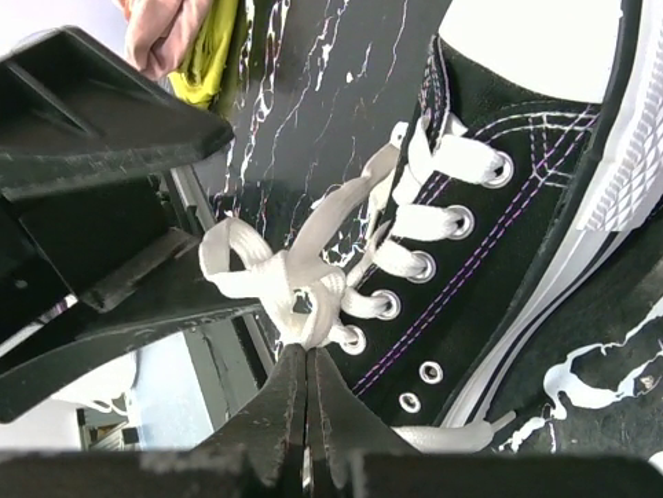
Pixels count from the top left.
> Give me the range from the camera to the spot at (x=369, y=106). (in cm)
~27.5 cm.
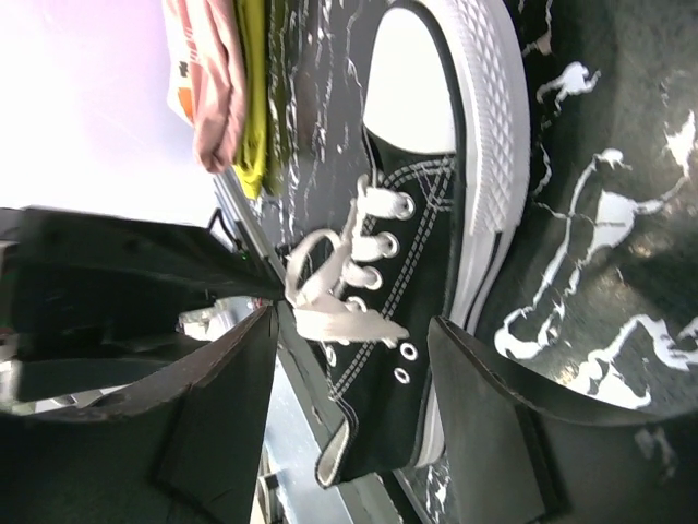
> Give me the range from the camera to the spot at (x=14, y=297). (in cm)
~19.5 cm.
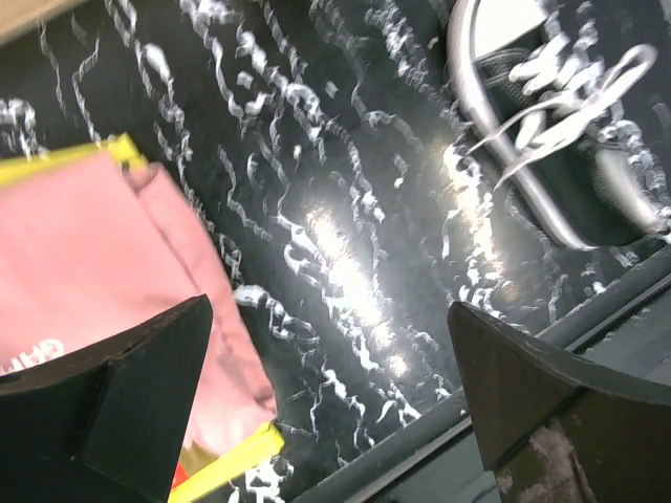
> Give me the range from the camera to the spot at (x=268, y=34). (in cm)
~32.1 cm.
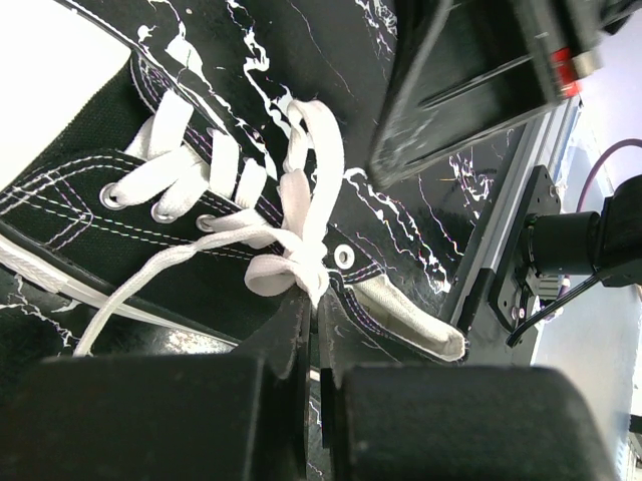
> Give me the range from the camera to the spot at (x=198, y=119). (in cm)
~13.5 cm.
